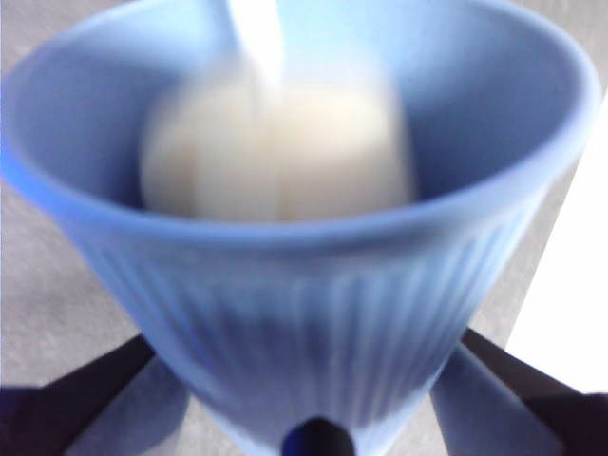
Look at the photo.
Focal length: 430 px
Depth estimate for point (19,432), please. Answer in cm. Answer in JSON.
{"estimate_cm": 5.2}

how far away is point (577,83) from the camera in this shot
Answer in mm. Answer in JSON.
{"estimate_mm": 73}

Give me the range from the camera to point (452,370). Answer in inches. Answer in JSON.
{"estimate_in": 3.6}

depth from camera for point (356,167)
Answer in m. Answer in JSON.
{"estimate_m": 0.116}

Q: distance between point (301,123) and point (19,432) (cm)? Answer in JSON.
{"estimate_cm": 8.9}

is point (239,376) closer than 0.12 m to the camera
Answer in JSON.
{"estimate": true}

